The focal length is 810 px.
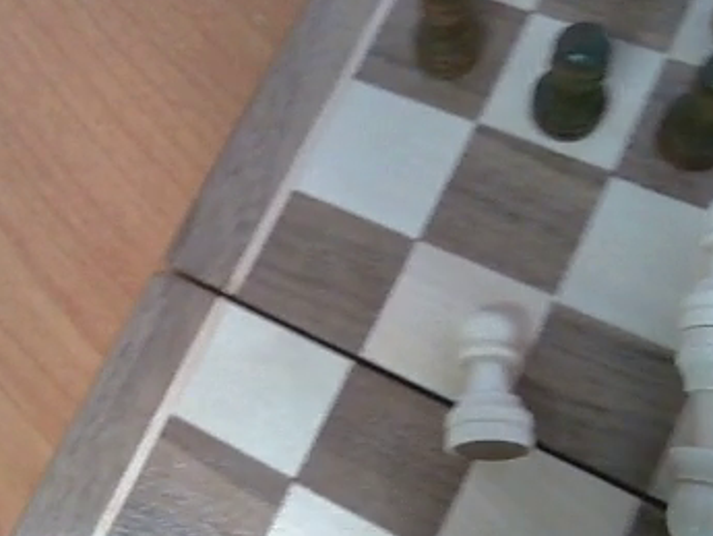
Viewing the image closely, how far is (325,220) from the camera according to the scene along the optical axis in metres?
0.181

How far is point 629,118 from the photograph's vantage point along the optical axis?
0.591 feet

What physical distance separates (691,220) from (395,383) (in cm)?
6.8

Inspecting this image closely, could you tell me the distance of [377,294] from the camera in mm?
175

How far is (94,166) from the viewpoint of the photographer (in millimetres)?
222

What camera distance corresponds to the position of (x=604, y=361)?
0.542 feet

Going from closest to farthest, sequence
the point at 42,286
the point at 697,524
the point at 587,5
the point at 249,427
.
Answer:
the point at 697,524 < the point at 249,427 < the point at 587,5 < the point at 42,286

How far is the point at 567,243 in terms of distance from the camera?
173mm

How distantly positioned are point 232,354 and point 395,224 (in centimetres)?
4.5

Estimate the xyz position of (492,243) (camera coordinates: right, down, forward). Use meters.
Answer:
(0.028, -0.005, 0.175)

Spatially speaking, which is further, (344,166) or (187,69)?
(187,69)

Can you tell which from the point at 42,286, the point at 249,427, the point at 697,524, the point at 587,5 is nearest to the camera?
the point at 697,524

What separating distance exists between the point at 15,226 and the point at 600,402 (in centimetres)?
15.9

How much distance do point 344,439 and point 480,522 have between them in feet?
0.103

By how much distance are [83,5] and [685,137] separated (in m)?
0.171

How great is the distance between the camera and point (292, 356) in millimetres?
173

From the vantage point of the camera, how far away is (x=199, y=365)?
17.4 centimetres

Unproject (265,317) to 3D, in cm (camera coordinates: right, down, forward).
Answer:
(-2.0, 1.1, 17.7)

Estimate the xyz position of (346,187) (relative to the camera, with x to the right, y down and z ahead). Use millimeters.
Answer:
(-3, -18, 183)

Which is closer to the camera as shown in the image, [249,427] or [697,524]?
[697,524]

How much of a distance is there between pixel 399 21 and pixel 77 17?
4.10 inches

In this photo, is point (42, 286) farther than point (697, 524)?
Yes

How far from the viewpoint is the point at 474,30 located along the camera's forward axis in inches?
7.07
